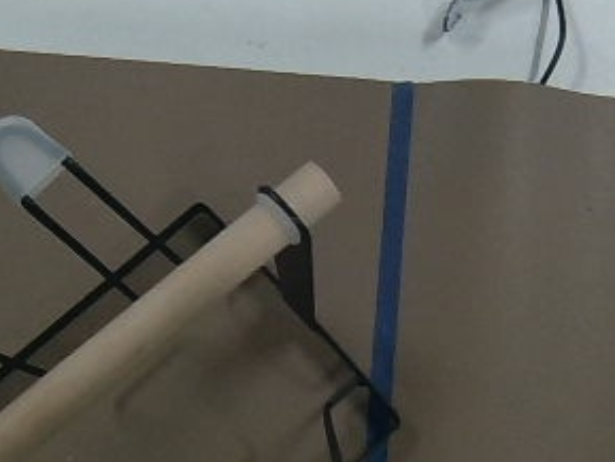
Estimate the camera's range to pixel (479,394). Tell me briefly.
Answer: The camera is 42.7 cm from pixel (479,394).
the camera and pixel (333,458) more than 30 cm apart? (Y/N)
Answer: Y
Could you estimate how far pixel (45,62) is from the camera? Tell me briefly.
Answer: That's 46.4 cm.
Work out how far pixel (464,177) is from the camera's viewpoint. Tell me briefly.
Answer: I'd say 45.0 cm.
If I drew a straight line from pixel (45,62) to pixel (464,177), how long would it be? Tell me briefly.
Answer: 19.9 cm or so.
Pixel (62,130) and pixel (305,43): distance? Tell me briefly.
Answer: About 17.5 cm, straight-line.
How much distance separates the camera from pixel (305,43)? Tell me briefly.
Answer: I'd say 57.9 cm.
